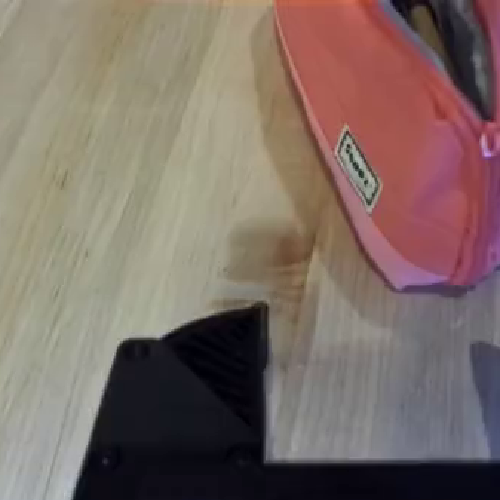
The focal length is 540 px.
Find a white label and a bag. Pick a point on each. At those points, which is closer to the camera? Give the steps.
White label: pixel (352, 160), depth ≈ 22.3 cm
Bag: pixel (436, 168), depth ≈ 19.5 cm
Compare the depths: 19.5 < 22.3
Closer: bag
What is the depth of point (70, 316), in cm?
27.5
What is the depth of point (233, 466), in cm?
11.4
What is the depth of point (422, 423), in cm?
24.2
